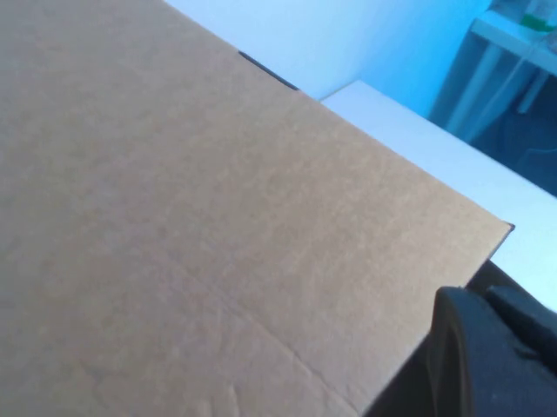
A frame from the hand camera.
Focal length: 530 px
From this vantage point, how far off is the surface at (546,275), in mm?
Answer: 687 mm.
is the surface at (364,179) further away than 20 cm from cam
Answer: Yes.
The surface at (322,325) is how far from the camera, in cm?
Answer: The depth is 24.0 cm.
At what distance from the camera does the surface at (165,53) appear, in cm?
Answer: Maybe 34.2 cm.
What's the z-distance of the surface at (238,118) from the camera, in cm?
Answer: About 31.8 cm from the camera.
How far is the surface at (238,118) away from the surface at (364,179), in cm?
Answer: Around 8.4 cm, point to point.
